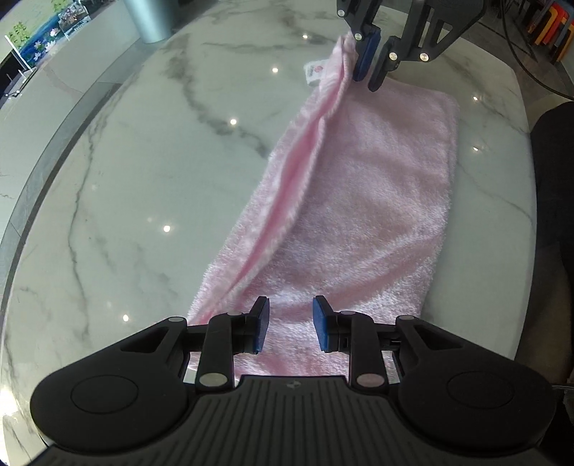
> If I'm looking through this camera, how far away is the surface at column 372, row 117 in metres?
0.206 m
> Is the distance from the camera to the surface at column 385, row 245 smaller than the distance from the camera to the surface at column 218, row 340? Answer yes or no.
no
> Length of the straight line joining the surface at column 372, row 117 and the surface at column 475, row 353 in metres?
0.204 m
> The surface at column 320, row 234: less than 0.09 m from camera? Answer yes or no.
no
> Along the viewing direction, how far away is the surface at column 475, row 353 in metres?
0.063 m
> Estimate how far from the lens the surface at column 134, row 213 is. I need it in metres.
0.196 m
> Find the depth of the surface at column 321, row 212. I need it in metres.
0.184 m
